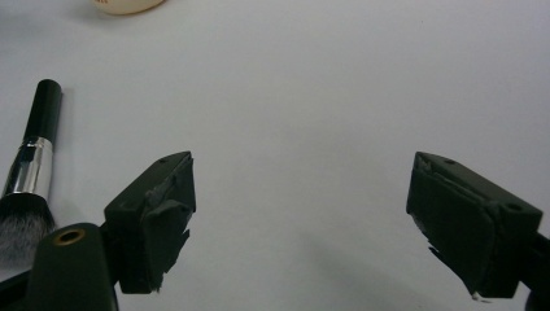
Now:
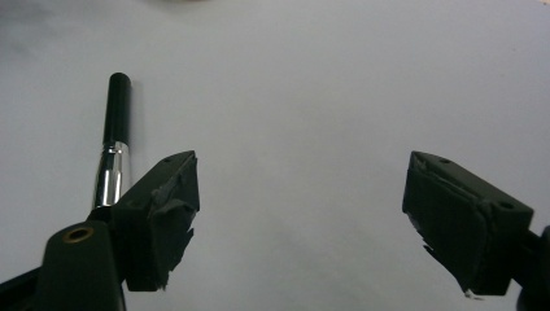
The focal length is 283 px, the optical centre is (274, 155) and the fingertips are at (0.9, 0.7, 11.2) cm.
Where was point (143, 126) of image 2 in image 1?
[71, 125]
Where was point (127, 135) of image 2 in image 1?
[53, 134]
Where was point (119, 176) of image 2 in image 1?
[37, 168]
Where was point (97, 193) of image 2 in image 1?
[9, 182]
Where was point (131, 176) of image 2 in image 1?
[53, 169]
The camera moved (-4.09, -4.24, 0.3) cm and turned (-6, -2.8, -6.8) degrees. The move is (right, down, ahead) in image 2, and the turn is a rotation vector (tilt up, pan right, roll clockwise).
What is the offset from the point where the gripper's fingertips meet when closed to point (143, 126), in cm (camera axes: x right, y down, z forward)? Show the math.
Match in image 1: (71, 125)
Lens distortion: small
With the camera's turn undone = (71, 125) rotated by (6, 2.8, 6.8) degrees = (94, 73)
Parallax in y = 73 - 126 = -53 px
Pixels from centre = 73 - 155 = -82 px
Depth = (focal length · move down - pixels from centre · move ahead) / parallax = (283 · (-4.24) - (-82) · 0.3) / (-53) = (-1199.92 - (-24.6)) / (-53) = -1175.32 / (-53) = 22.2 cm
Right of the camera = (x - centre x) · depth / focal length = (143 - 274) · 22.2 / 283 = -10.3 cm
Down from the camera = (y - centre y) · depth / focal length = (126 - 155) · 22.2 / 283 = -2.3 cm
From the fingertips = (right, down, depth) - fingertips = (-10.3, -2.3, 22.2) - (0.9, 0.7, 11.2) = (-11.2, -3.0, 11.0) cm
Between the fingers? no
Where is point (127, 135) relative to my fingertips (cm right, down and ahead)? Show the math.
Match in image 1: (53, 134)
Lens distortion: small
With the camera's turn undone = (53, 134) rotated by (6, 2.8, 6.8) degrees = (76, 80)
Parallax in y = 80 - 135 = -55 px
Pixels from centre = 80 - 155 = -75 px
Depth = (focal length · move down - pixels from centre · move ahead) / parallax = (283 · (-4.24) - (-75) · 0.3) / (-55) = (-1199.92 - (-22.5)) / (-55) = -1177.42 / (-55) = 21.4 cm
Right of the camera = (x - centre x) · depth / focal length = (127 - 274) · 21.4 / 283 = -11.1 cm
Down from the camera = (y - centre y) · depth / focal length = (135 - 155) · 21.4 / 283 = -1.5 cm
From the fingertips = (right, down, depth) - fingertips = (-11.1, -1.5, 21.4) - (0.9, 0.7, 11.2) = (-12.0, -2.2, 10.2) cm
Between the fingers? no
